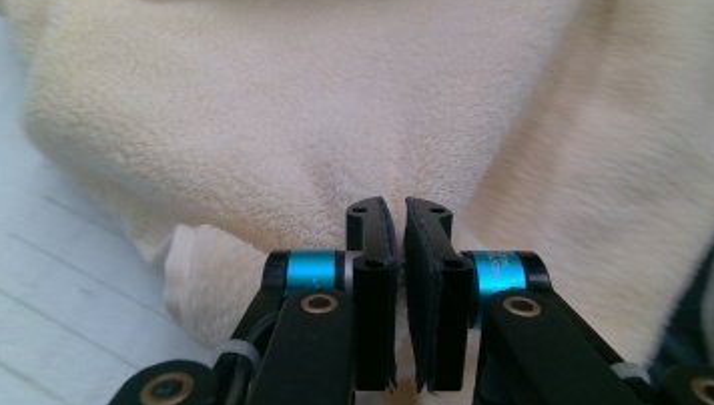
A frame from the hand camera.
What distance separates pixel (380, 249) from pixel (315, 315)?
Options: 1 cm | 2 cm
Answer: 2 cm
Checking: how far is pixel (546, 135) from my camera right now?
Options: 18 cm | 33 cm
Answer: 18 cm
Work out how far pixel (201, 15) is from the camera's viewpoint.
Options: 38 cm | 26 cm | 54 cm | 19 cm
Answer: 19 cm
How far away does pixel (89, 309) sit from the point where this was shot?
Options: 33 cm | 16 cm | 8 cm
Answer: 16 cm
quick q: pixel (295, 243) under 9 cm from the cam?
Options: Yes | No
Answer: No
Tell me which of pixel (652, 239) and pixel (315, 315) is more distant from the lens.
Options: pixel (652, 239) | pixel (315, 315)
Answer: pixel (652, 239)
